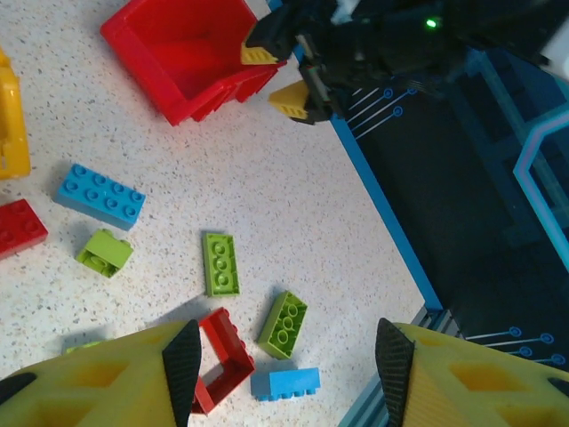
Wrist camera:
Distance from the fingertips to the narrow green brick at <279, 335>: 28.4 cm.
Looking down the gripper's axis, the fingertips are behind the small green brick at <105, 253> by 15.3 cm.
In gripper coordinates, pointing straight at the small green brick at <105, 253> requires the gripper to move down.
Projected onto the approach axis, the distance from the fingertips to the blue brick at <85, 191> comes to 19.0 cm.
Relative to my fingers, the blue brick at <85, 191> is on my left.
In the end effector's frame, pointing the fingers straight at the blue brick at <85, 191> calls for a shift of 16.9 cm left and 4.0 cm down.
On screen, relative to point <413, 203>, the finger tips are lower.
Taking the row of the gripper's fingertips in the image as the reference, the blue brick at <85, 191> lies above it.
